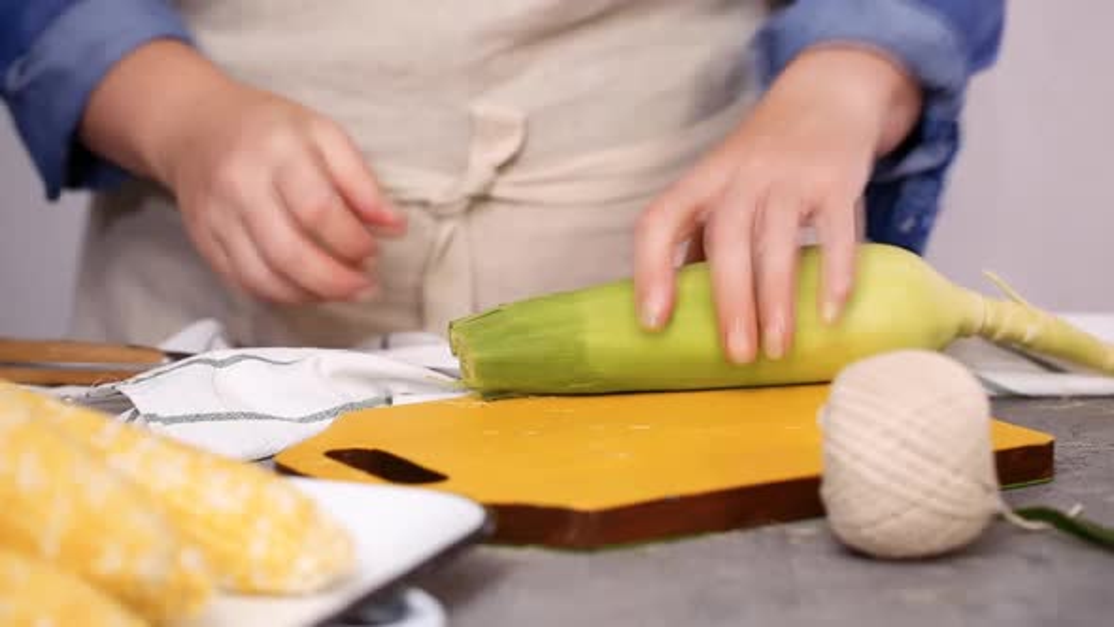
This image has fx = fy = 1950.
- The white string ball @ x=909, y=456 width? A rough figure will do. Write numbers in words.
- Sixty millimetres.
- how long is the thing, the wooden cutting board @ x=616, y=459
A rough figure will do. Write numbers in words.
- Three hundred twenty millimetres.
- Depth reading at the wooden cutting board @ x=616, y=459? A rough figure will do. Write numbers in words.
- Seven hundred eighty-seven millimetres.
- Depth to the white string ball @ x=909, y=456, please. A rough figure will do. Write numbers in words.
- Six hundred eighty-six millimetres.
